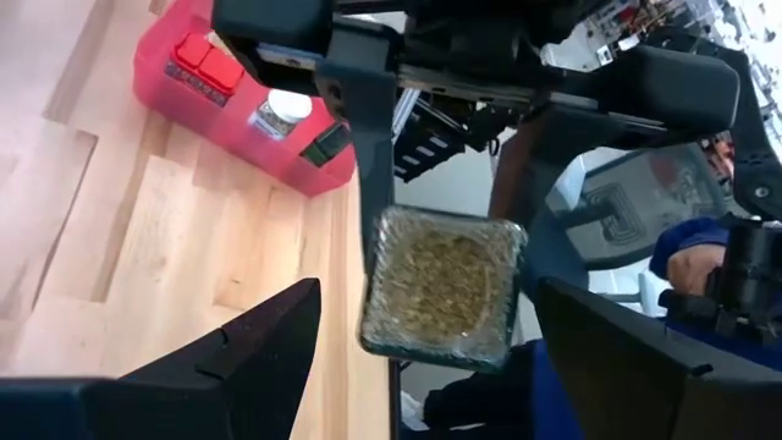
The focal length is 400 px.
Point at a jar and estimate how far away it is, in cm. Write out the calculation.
Pixel: (286, 109)
Edge pixels: (266, 99), (297, 124)
Size in pixels = √((297 - 266)² + (124 - 99)²) = 40 px
True size ≈ 3.9 cm
Distance from the camera = focal length · true size / size in pixels = 400 · 3.9 / 40 = 39.0 cm
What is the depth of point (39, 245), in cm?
31.9
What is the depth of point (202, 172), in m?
0.435
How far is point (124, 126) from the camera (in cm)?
39.5
